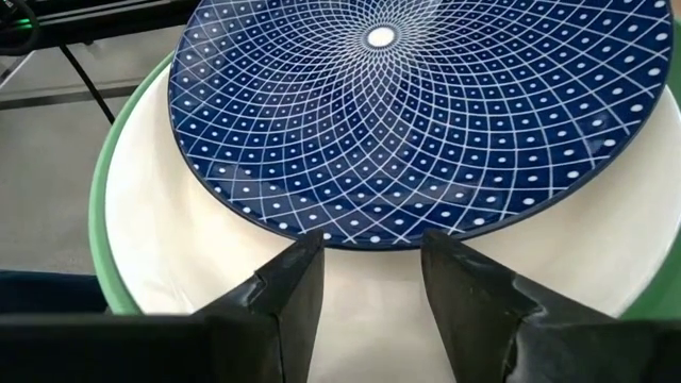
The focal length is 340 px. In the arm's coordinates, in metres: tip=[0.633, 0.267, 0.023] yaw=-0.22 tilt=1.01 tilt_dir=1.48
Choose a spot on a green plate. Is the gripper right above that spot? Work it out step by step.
Green plate: at (98, 202)
Going straight down, the gripper lands at: (381, 281)
Offset right in the picture: about -0.113 m
Offset up in the picture: about 0.031 m
Picture right, in the arm's axes = (cos(yaw), sin(yaw)) = (cos(-0.22), sin(-0.22)) = (0.976, -0.218)
Picture up, in the arm's axes = (-sin(yaw), cos(yaw)) = (0.218, 0.976)
Move = offset right * picture right + offset up * picture up = -0.113 * (0.976, -0.218) + 0.031 * (0.218, 0.976) = (-0.104, 0.055) m
New position = tip + move = (0.633, 0.267) + (-0.104, 0.055) = (0.529, 0.322) m
Length of the move = sqrt((-0.104)^2 + 0.055^2) = 0.118 m
Lined up (within 0.02 m)? 0.118 >= 0.02, so no
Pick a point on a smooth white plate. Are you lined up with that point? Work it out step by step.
Smooth white plate: at (160, 222)
Going straight down, the gripper lands at: (381, 281)
Offset right in the picture: about -0.091 m
Offset up in the picture: about 0.026 m
Picture right, in the arm's axes = (cos(yaw), sin(yaw)) = (cos(-0.22), sin(-0.22)) = (0.976, -0.218)
Picture up, in the arm's axes = (-sin(yaw), cos(yaw)) = (0.218, 0.976)
Move = offset right * picture right + offset up * picture up = -0.091 * (0.976, -0.218) + 0.026 * (0.218, 0.976) = (-0.083, 0.045) m
New position = tip + move = (0.633, 0.267) + (-0.083, 0.045) = (0.550, 0.312) m
Length of the move = sqrt((-0.083)^2 + 0.045^2) = 0.094 m
Lined up (within 0.02 m)? 0.094 >= 0.02, so no
